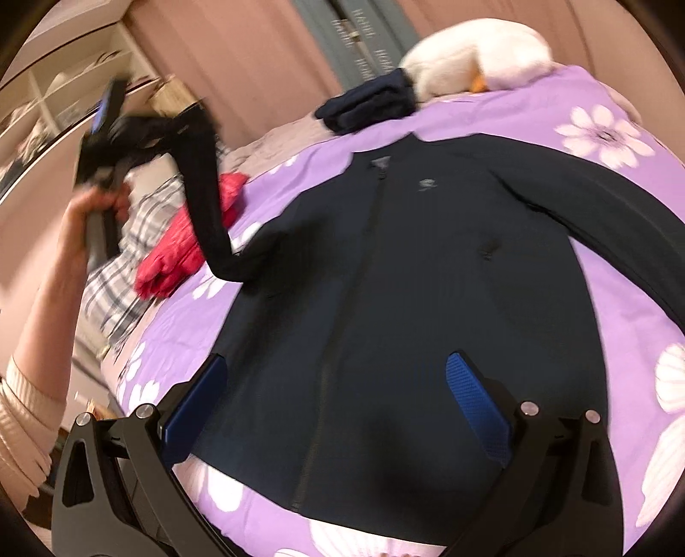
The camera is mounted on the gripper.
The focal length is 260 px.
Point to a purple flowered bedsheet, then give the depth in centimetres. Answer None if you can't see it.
(535, 116), 38.3 centimeters
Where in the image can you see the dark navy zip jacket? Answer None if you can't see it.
(407, 266)
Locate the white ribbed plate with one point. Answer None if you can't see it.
None
